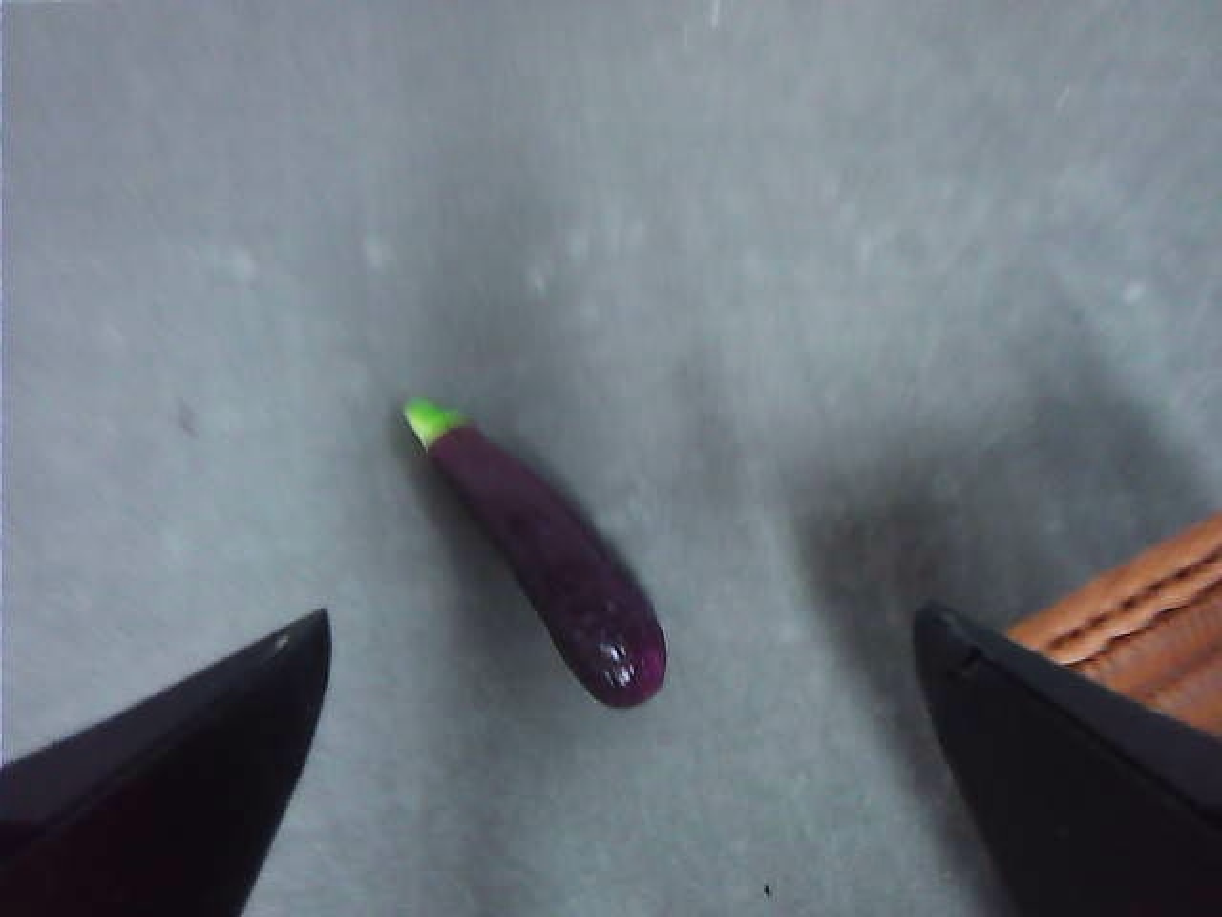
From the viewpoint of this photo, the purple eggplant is 35.9 cm away.
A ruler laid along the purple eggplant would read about 15.4 cm.
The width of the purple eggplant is 3.6 cm.
